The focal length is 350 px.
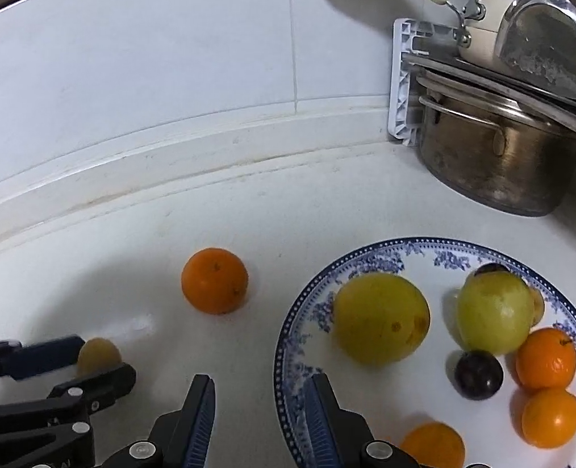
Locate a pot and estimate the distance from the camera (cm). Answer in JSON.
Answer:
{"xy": [496, 155], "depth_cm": 28.6}

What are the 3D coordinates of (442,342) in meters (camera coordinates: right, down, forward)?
(0.092, 0.060, 0.184)

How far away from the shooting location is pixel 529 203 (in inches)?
11.67

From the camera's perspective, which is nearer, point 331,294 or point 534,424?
point 534,424

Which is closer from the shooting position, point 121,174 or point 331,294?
point 331,294

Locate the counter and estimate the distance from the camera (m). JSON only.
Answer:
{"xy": [141, 195], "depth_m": 0.339}

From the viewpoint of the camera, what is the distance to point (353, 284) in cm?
16.8

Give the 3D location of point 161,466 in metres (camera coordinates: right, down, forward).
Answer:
(-0.029, 0.053, 0.064)

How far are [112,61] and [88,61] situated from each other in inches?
0.94

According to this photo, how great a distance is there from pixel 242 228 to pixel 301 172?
114 millimetres

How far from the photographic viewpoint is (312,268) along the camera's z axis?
24.3 cm

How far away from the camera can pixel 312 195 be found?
12.81 inches

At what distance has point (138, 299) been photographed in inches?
8.70

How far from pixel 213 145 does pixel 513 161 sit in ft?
0.991

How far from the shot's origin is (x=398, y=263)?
229 mm

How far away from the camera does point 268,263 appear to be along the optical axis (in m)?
0.247

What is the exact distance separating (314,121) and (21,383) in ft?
1.230

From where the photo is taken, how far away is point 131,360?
0.590 feet

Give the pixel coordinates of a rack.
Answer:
(539,96)

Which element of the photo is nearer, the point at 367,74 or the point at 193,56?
the point at 193,56

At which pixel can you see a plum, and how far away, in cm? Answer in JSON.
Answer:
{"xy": [478, 374], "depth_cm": 14.6}
